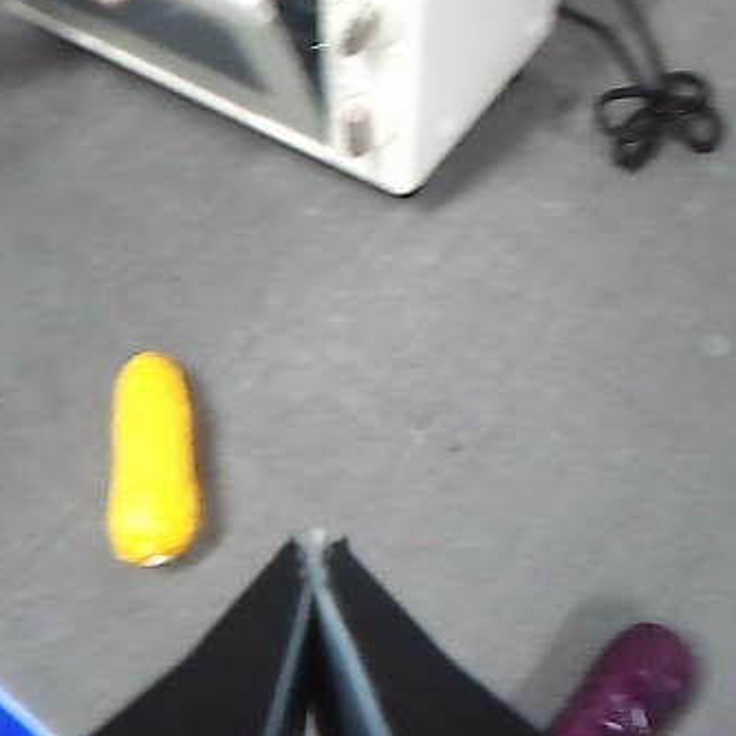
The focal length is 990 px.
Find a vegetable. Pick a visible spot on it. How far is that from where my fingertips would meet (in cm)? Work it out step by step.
Where the fingertips would meet: at (320, 562), depth ≈ 13.4 cm
Vegetable: at (155, 494), depth ≈ 51.5 cm
Forward = object depth − fingertip depth = 51.5 − 13.4 = 38.1 cm
Right of the fingertips ≈ -8.6 cm
Down from the fingertips ≈ 3.8 cm
Straight-line distance = √(forward² + right² + down²) = √(38.1² + (-8.6)² + 3.8²) = 39.2 cm
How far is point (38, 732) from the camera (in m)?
0.49
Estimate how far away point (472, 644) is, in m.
0.51
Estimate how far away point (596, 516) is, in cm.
55.2
